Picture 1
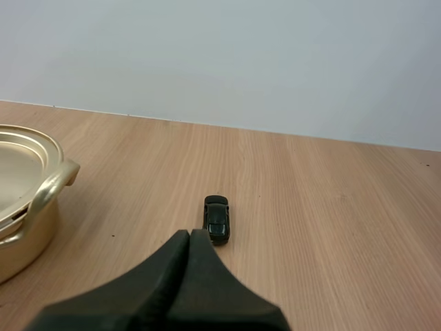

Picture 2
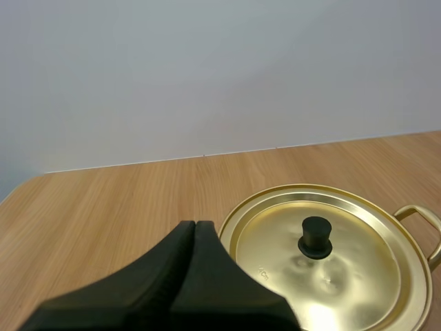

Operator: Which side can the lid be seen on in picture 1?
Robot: left
